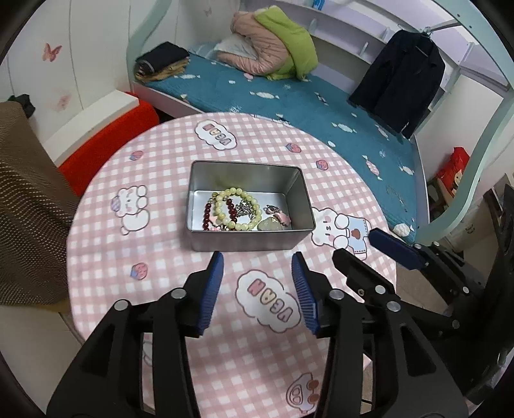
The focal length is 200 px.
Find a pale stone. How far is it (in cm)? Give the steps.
Position in the image: (270, 223)
Opposite edges: (258, 223), (280, 223)
Span in the image = 280 - 258 = 22 px
Physical span ~ 3.2 cm
Depth = focal length * physical span / span in the image = 200 * 3.2 / 22 = 29.1 cm
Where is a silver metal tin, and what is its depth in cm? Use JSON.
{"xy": [244, 240], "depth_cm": 21.9}
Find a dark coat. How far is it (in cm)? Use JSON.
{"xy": [402, 77], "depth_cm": 84.5}
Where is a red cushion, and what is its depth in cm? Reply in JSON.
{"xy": [109, 138], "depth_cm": 79.3}
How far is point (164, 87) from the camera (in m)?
0.89
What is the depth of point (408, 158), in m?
1.07
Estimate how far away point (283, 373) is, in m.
0.18
